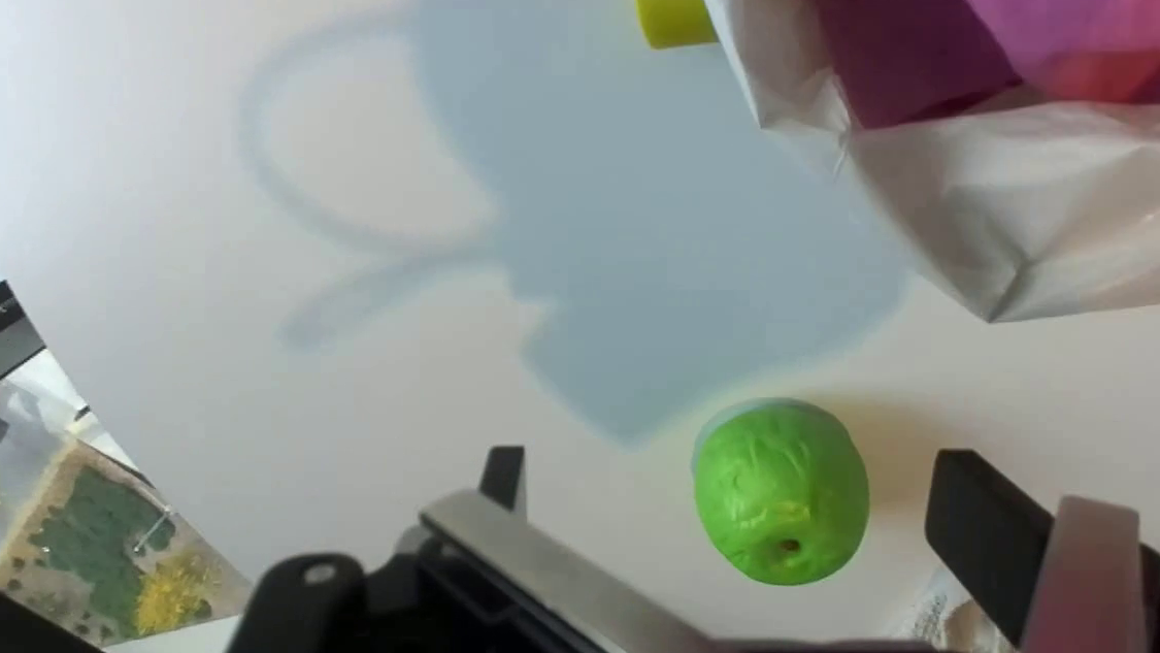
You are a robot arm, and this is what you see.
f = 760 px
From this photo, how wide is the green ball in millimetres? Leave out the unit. 77
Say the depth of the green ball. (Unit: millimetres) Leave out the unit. 330
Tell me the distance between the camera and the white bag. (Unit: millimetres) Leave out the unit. 182
